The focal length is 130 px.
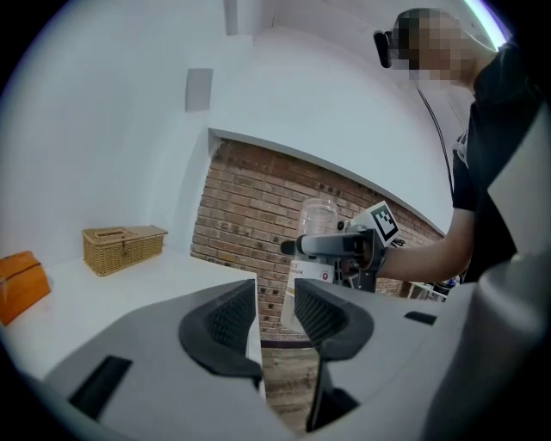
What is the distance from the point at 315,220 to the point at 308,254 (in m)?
0.06

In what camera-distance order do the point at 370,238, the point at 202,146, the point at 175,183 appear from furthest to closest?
1. the point at 202,146
2. the point at 175,183
3. the point at 370,238

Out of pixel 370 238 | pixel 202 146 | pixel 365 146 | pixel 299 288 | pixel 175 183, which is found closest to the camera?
pixel 299 288

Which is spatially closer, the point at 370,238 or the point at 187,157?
the point at 370,238

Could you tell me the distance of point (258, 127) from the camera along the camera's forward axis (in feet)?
1.93

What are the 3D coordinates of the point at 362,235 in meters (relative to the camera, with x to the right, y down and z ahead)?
(0.128, 0.024, 0.170)

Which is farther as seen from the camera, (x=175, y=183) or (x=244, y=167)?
(x=244, y=167)

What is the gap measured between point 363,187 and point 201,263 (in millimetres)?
1132

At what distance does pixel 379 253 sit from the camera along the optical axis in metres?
0.15

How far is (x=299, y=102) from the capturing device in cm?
60.8

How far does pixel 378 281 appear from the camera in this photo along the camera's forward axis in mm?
927

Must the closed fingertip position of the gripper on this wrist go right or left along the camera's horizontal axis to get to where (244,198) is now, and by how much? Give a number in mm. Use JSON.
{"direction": "left", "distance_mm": 184}

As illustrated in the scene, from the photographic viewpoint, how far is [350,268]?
0.19 m

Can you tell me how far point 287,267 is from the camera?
2.595ft

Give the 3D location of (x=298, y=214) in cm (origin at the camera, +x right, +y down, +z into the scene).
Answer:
(14.0, -2.8, 78.7)

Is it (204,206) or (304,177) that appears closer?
(204,206)

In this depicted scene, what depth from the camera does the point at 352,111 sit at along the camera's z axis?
26.33 inches

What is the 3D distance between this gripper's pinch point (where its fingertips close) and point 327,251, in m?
0.07

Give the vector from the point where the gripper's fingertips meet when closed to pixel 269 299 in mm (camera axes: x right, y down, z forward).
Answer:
(-50, 477, 673)

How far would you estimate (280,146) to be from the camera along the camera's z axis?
2.106 ft

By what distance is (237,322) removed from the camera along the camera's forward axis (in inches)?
3.18

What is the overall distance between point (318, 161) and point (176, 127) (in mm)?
785

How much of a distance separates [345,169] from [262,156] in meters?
0.50

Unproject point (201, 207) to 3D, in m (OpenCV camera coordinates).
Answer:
(-0.438, -0.073, 0.705)

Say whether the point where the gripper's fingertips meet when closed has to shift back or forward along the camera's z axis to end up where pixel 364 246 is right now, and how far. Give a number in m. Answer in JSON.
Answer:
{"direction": "forward", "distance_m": 0.061}

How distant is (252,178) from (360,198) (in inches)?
30.43

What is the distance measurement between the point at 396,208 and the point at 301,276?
130.6 centimetres
